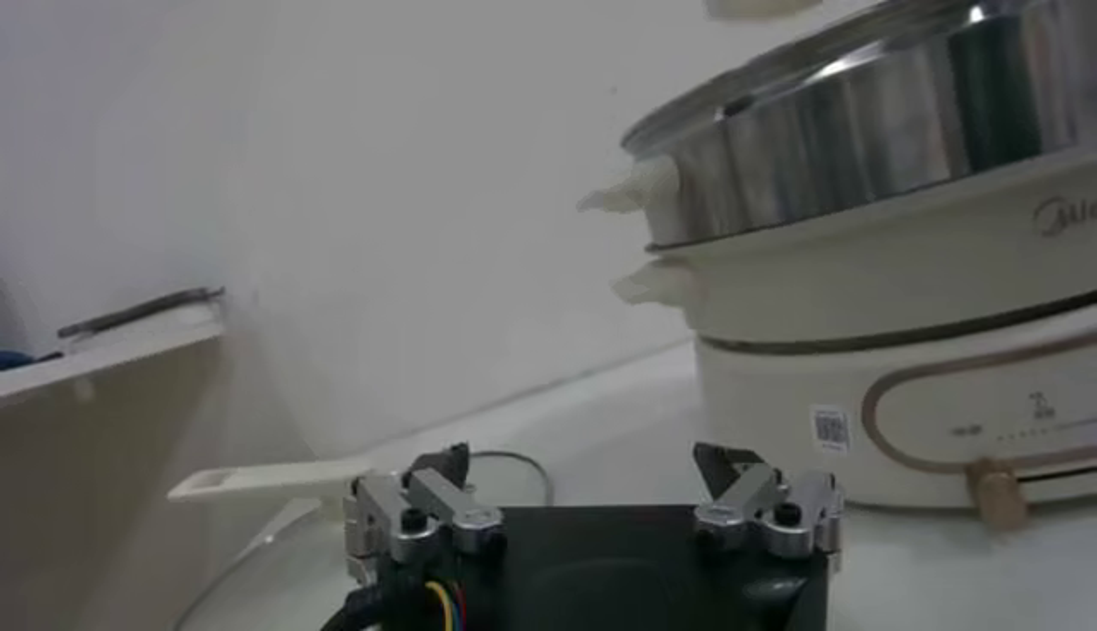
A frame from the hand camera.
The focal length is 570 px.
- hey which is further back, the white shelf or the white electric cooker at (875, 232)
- the white shelf
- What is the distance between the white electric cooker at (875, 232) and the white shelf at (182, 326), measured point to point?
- ~0.697 m
